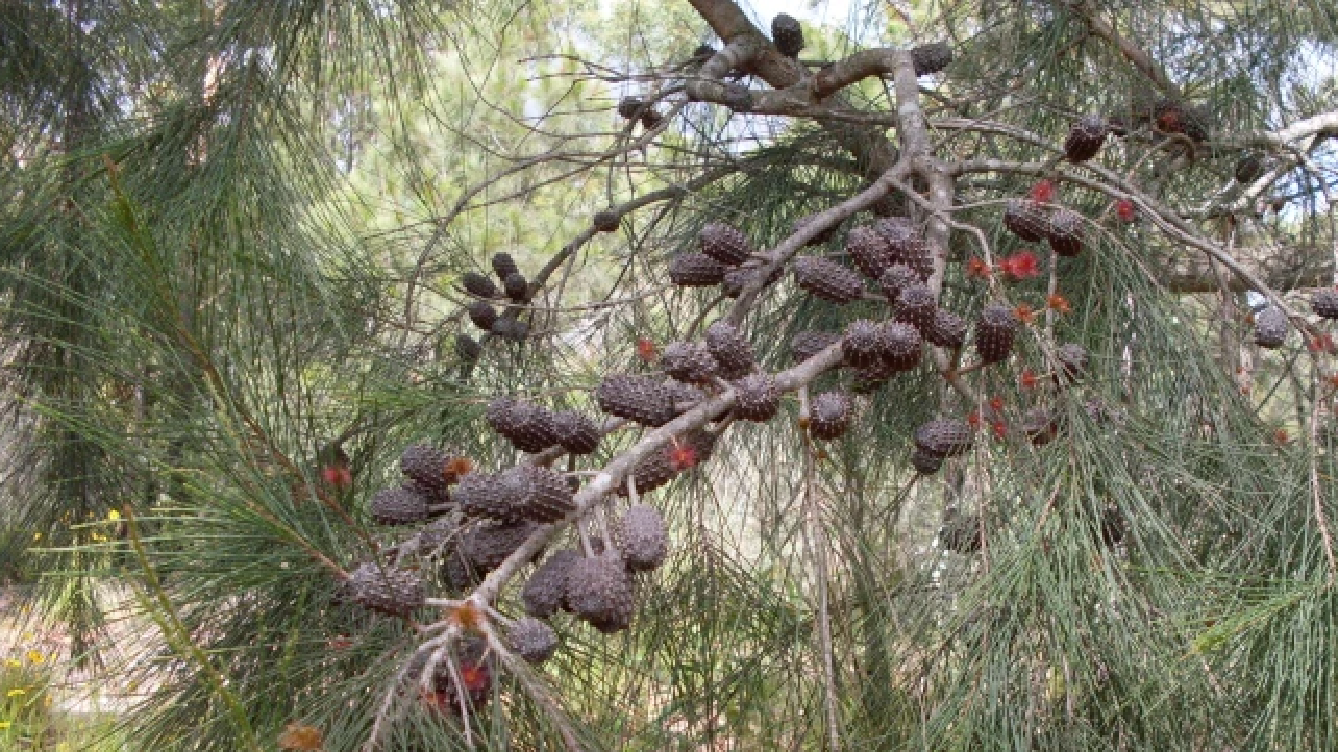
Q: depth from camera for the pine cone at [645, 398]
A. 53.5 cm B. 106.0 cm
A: A
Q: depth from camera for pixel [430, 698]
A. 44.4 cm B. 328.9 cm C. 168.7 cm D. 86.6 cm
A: A
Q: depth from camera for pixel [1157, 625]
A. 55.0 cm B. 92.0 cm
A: A
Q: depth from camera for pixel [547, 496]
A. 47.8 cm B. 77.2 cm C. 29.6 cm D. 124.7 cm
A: A
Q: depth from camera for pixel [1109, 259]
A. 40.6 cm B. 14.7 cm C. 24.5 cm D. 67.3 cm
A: D
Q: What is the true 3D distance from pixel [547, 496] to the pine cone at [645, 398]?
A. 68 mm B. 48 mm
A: A
